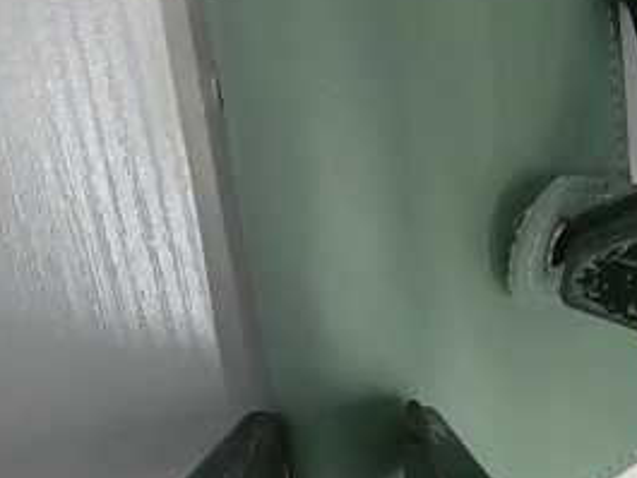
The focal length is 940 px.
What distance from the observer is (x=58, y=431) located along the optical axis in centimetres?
13.3

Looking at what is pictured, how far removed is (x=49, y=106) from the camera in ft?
0.421

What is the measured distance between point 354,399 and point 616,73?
0.241 ft

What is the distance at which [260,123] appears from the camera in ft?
0.448

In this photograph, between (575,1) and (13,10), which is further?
(575,1)

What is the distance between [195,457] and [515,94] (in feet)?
0.253

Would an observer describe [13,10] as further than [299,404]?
No

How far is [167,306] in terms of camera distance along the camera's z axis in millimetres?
140

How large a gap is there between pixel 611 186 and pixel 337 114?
0.180 ft

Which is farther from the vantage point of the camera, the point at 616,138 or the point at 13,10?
the point at 616,138

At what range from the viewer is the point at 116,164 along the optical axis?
134mm

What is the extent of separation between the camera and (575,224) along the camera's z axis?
15.3 centimetres

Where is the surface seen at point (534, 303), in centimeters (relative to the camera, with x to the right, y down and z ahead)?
(3.7, 1.1, 16.2)

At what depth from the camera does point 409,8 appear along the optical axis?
142mm

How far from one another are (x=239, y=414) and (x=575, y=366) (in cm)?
6.5

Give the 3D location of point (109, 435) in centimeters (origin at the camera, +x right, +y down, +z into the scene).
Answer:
(-3.1, 2.9, 13.7)

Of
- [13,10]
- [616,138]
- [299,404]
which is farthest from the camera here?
[616,138]

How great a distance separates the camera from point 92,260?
0.133m

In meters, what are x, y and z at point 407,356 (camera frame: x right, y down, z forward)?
(0.014, 0.019, 0.149)

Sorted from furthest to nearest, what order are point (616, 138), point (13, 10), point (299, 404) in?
point (616, 138), point (299, 404), point (13, 10)

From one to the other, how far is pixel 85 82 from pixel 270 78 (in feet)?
0.084

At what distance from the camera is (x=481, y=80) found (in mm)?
149

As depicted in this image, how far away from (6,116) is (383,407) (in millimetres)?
71
